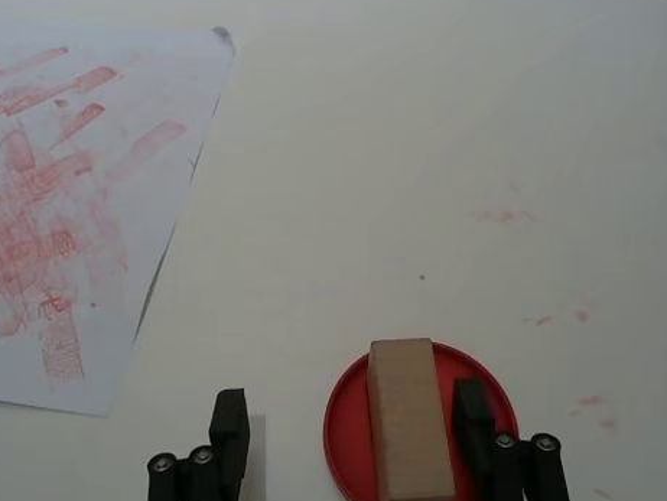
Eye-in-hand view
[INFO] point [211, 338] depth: 212 millimetres
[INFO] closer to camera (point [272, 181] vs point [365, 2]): Point [272, 181]
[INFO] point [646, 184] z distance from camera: 258 millimetres
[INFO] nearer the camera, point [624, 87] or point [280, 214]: Point [280, 214]
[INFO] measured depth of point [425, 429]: 161 millimetres
